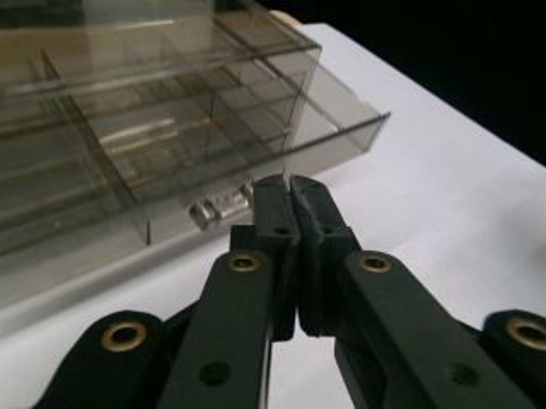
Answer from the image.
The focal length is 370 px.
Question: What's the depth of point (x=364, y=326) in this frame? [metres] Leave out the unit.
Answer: 0.066

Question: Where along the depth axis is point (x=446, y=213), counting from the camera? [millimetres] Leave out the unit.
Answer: 319

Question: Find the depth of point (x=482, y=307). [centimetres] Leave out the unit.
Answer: 26.1

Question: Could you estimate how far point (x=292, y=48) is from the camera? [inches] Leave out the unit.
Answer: 9.0

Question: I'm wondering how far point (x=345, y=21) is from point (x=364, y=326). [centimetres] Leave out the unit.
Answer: 132.4

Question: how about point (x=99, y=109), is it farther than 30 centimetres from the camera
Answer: no

